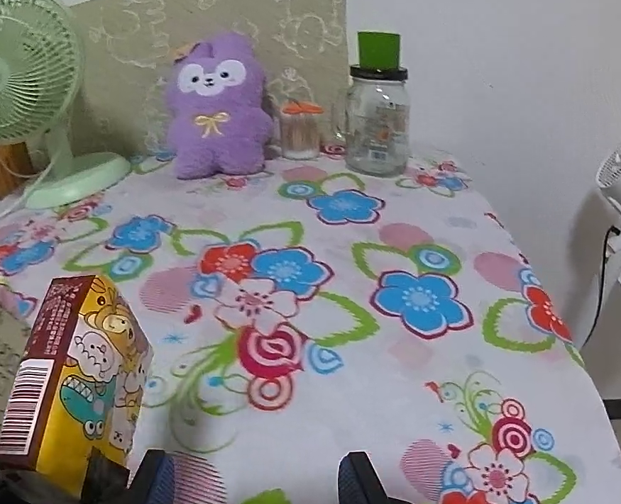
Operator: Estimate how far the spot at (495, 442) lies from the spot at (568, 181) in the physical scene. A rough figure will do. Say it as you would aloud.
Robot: sixty-four centimetres
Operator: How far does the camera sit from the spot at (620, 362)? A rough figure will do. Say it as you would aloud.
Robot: ninety-one centimetres
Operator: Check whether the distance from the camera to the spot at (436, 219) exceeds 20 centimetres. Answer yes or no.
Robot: yes
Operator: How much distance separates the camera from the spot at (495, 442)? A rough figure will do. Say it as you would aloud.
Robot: twenty-two centimetres
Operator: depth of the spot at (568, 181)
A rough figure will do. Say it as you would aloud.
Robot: sixty-nine centimetres
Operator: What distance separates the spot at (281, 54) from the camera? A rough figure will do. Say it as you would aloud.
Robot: sixty-one centimetres
